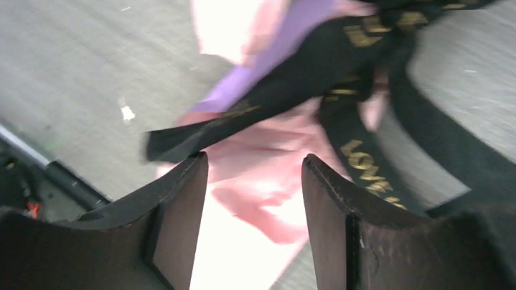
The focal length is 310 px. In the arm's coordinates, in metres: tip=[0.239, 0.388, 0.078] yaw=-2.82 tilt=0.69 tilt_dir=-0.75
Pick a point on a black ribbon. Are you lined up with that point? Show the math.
Black ribbon: at (352, 44)
Spot straight below the gripper: (264, 148)
Error right in the image ≈ 0.042 m
Error up in the image ≈ 0.054 m
Image right, in the arm's axes = (cos(yaw), sin(yaw)) = (cos(-2.82), sin(-2.82)) = (-0.949, -0.316)
Image up, in the arm's axes = (-sin(yaw), cos(yaw)) = (0.316, -0.949)
Move = error right * image right + error up * image up = 0.042 * (-0.949, -0.316) + 0.054 * (0.316, -0.949) = (-0.023, -0.065) m
Goal = tip + move = (0.239, 0.388) + (-0.023, -0.065) = (0.216, 0.323) m
Length of the move = sqrt((-0.023)^2 + (-0.065)^2) = 0.069 m
Lined up (within 0.02 m)? 0.069 >= 0.02, so no
